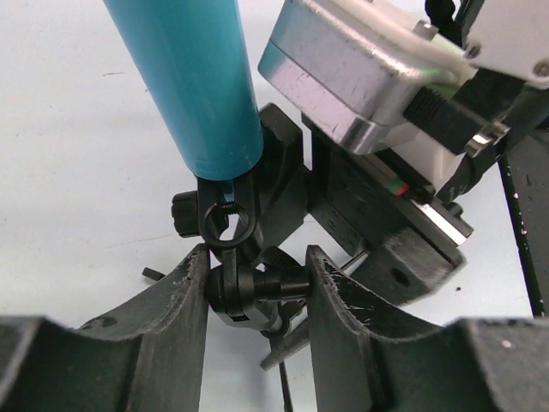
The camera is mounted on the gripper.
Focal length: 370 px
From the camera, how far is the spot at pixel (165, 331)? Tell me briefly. Roughly 7.1 cm.
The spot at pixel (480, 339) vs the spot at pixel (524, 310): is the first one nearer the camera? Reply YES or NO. YES.
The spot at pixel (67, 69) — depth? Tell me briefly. Estimated at 42.1 cm.
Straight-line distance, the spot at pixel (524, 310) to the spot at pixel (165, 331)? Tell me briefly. ~30.5 cm
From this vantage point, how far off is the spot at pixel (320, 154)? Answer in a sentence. That's 14.8 cm.
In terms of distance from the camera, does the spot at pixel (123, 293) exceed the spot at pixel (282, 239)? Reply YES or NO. YES.
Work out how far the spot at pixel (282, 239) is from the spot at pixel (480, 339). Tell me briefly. 14.8 cm
